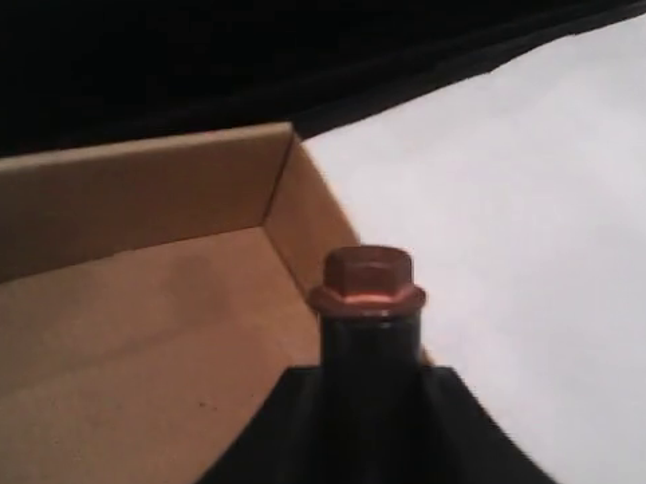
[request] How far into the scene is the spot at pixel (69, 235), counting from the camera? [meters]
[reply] 0.186
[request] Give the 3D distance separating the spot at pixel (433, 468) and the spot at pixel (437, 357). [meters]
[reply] 0.131
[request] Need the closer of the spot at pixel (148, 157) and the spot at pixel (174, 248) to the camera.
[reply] spot at pixel (148, 157)
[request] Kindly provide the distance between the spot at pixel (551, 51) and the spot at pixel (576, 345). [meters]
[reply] 0.197
